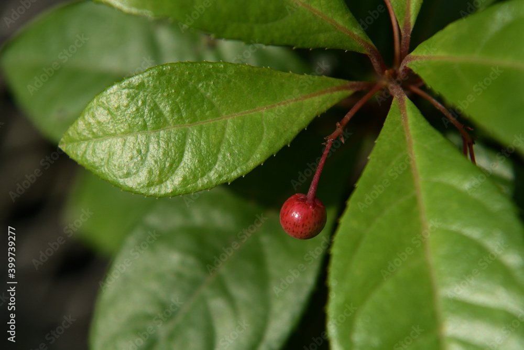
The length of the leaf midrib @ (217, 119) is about 45mm.
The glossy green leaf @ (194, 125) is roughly 19mm across.
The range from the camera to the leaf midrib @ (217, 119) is 96mm.
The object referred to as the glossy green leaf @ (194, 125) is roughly 44mm long.
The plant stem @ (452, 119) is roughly 1mm across.
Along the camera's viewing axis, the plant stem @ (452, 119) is 93mm out.
